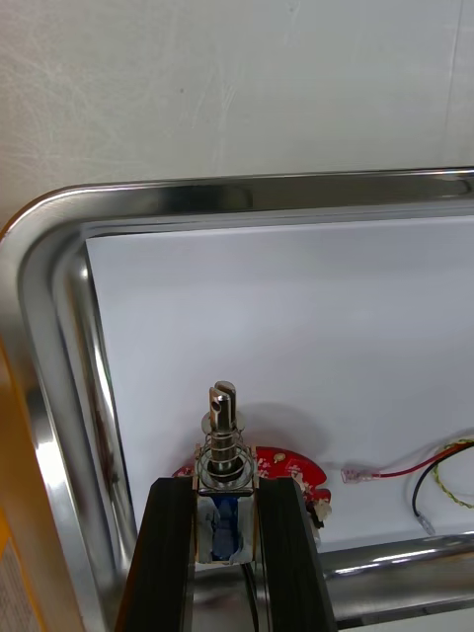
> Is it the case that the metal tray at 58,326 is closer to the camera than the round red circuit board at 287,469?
Yep
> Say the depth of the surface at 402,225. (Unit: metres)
0.174
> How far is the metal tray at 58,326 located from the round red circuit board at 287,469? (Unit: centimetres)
13.0
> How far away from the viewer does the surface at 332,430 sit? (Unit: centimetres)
20.9
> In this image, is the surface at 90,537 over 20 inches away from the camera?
Nope
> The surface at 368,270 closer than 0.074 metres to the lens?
Nope
